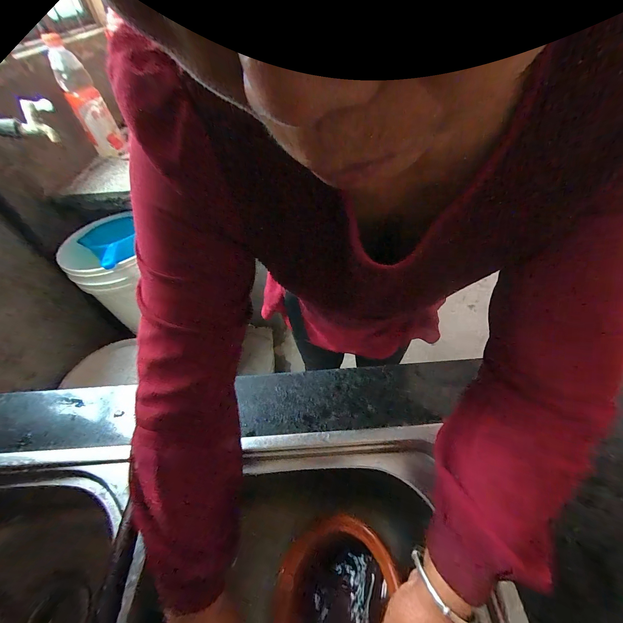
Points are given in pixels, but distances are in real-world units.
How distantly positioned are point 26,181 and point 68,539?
860 mm

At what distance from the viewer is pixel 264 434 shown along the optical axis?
36.9 cm

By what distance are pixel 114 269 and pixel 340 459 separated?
2.241ft

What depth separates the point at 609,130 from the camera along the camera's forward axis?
0.557 ft

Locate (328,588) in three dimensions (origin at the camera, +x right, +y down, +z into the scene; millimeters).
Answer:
(23, 377, 374)

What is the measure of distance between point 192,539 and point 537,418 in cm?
32.7

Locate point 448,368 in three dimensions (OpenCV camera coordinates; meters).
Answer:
(0.210, 0.087, 0.420)

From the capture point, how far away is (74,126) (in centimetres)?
80.7

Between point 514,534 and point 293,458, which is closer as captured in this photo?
point 514,534

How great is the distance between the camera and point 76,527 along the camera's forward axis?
0.454m

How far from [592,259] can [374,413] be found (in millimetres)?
284

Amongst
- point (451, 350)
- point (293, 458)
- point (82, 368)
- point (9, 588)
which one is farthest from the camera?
point (451, 350)

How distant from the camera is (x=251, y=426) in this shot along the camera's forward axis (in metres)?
0.378

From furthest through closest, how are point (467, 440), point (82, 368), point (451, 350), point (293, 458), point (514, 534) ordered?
point (451, 350), point (82, 368), point (293, 458), point (467, 440), point (514, 534)

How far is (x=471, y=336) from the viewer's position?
1294mm

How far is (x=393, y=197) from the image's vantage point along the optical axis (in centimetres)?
21.3

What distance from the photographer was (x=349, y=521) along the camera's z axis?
36.2cm

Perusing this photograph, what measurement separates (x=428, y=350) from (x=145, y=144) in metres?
1.326

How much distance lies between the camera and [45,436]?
37.0 centimetres

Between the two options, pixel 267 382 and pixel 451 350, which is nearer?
pixel 267 382

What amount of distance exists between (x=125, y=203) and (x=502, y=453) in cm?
102.0

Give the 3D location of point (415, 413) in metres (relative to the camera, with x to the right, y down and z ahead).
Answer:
(0.145, 0.143, 0.385)
